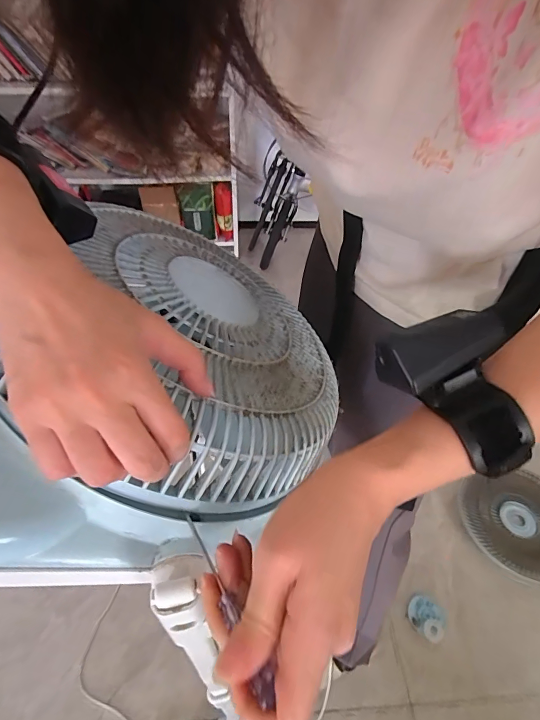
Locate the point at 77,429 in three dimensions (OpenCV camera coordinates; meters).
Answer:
(-0.090, 0.032, 0.181)

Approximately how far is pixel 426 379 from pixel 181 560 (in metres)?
0.19

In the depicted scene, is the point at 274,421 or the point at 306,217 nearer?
the point at 274,421

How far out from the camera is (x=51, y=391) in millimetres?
177

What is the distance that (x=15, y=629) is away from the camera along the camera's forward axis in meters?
0.83

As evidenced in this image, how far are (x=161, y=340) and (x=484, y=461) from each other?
0.19 metres

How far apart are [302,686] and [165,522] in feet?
0.41

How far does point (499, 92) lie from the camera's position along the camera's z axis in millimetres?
143

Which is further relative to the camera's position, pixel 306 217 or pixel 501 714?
pixel 306 217

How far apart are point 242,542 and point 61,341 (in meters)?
0.15

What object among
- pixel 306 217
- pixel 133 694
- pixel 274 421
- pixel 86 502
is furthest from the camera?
pixel 306 217

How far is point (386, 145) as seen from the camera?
189 millimetres

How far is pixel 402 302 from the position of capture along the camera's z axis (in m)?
0.38

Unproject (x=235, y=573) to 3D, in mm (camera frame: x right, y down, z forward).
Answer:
(-19, 117, 213)

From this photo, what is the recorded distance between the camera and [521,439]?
202 millimetres

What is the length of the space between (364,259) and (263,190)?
5.203 feet

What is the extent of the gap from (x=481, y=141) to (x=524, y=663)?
3.579ft

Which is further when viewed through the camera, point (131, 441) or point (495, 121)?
point (131, 441)

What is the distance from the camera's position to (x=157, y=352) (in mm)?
222

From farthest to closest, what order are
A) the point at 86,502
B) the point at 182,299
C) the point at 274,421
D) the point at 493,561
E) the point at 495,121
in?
the point at 493,561, the point at 182,299, the point at 274,421, the point at 86,502, the point at 495,121

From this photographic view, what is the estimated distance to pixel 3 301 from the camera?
190 mm

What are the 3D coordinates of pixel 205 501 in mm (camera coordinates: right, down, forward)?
(-42, 93, 256)

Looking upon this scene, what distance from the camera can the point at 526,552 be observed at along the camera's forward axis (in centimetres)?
101.0
